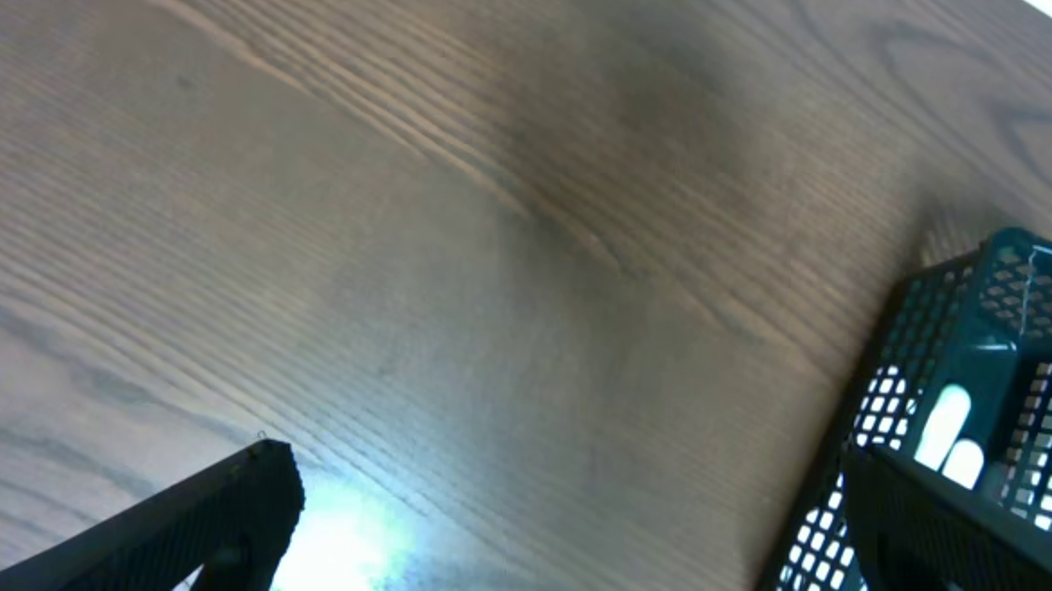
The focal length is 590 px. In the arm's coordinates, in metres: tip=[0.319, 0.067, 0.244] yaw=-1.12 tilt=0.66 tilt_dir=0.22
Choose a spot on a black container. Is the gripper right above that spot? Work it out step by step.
Black container: at (1006, 323)
Where the gripper would land: (484, 401)
Gap right in the image ≈ 0.341 m
Gap up in the image ≈ 0.053 m
Image right, in the arm's axes = (cos(yaw), sin(yaw)) = (cos(-1.12), sin(-1.12)) = (0.436, -0.900)
Image up, in the arm's axes = (-sin(yaw), cos(yaw)) = (0.900, 0.436)
Move = gap right * image right + gap up * image up = 0.341 * (0.436, -0.900) + 0.053 * (0.900, 0.436) = (0.196, -0.284) m
New position = tip + move = (0.319, 0.067) + (0.196, -0.284) = (0.515, -0.217) m
Length of the move = sqrt(0.196^2 + (-0.284)^2) = 0.345 m
Lined up (within 0.02 m)? 0.345 >= 0.02, so no
